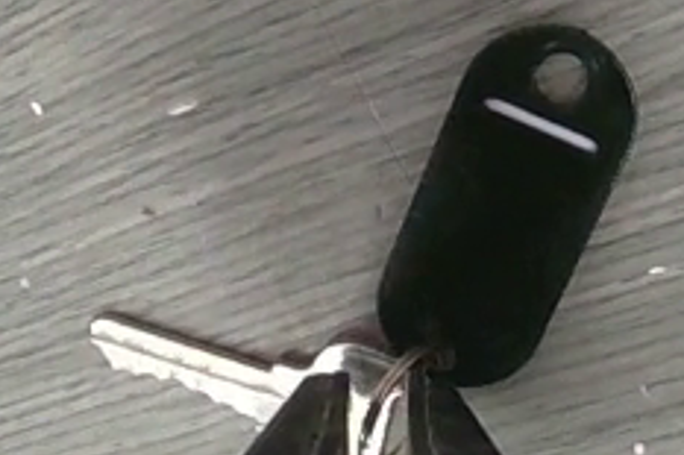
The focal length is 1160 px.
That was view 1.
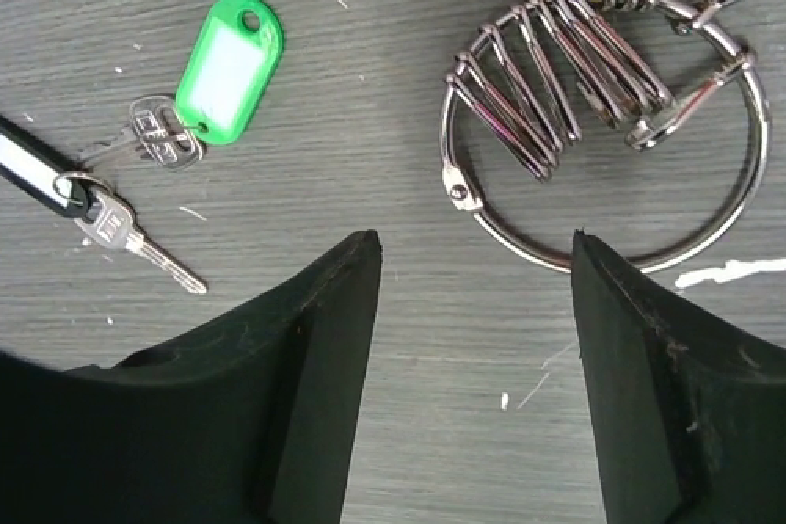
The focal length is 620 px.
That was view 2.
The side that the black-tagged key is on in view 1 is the right.
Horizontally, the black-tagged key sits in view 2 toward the left.
